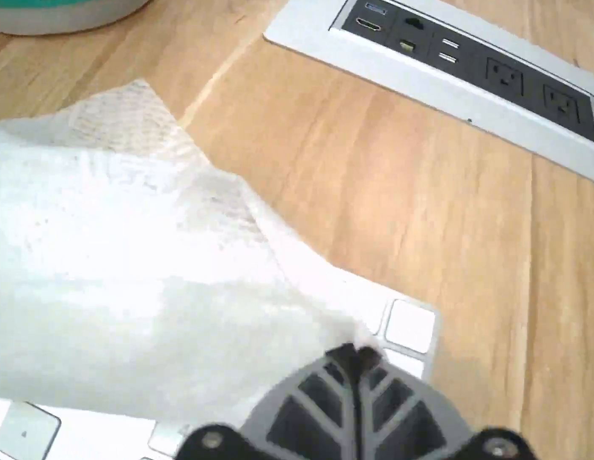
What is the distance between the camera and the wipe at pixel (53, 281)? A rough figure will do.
I'd say 0.13 m.
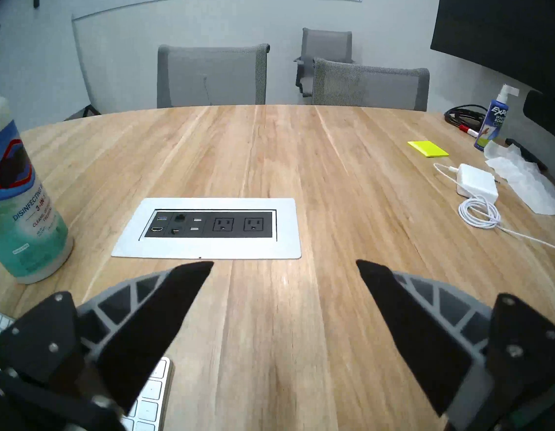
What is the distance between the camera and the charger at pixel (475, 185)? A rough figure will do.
I'd say 0.39 m.
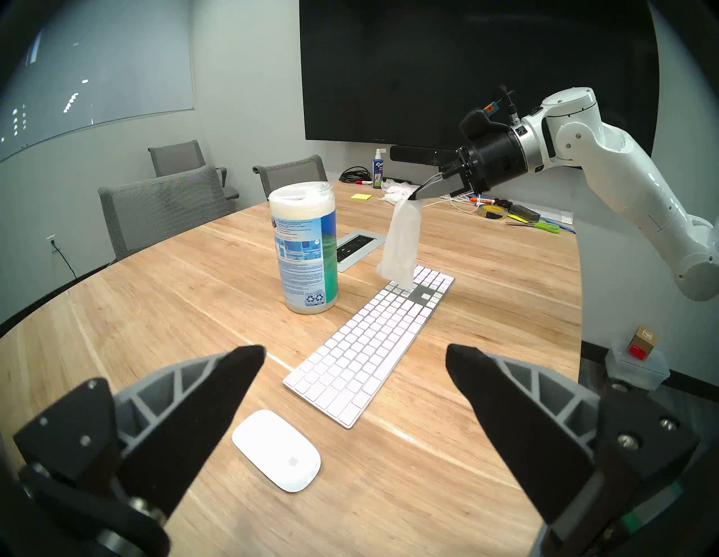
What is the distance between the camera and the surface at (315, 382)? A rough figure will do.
I'd say 0.37 m.
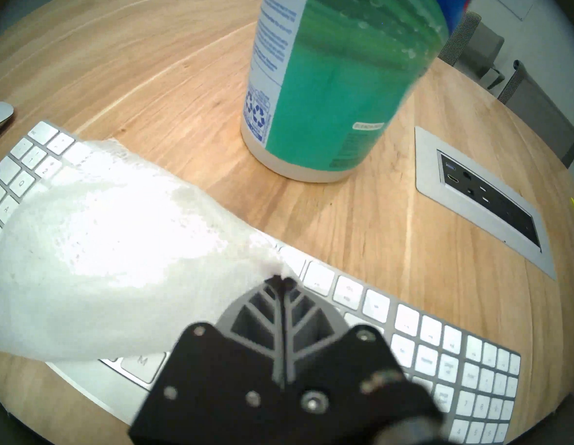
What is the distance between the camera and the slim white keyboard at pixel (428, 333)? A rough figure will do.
I'd say 0.14 m.
